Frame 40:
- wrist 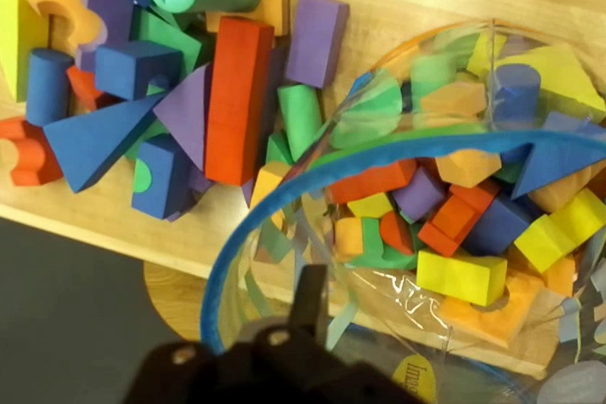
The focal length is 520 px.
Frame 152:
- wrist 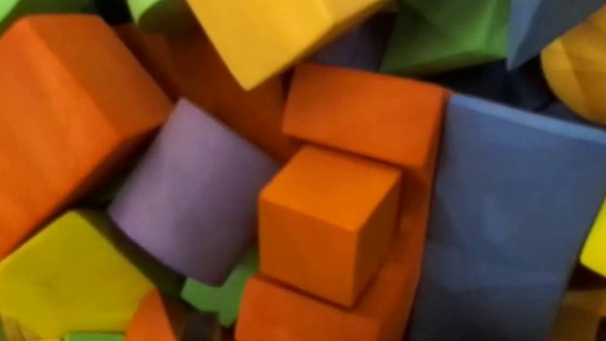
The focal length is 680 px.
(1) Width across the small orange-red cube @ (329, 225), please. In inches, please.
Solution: Around 1.3 inches across.
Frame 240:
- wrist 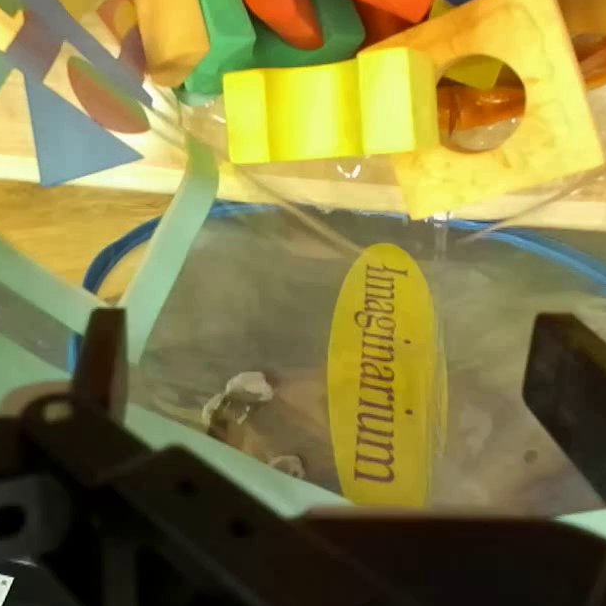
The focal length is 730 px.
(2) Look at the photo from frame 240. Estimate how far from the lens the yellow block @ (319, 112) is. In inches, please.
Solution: The camera is 11.4 inches from the yellow block @ (319, 112).
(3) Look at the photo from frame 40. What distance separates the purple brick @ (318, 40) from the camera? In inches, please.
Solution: 18.5 inches or so.
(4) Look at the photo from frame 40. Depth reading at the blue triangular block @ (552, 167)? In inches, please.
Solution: I'd say 16.1 inches.
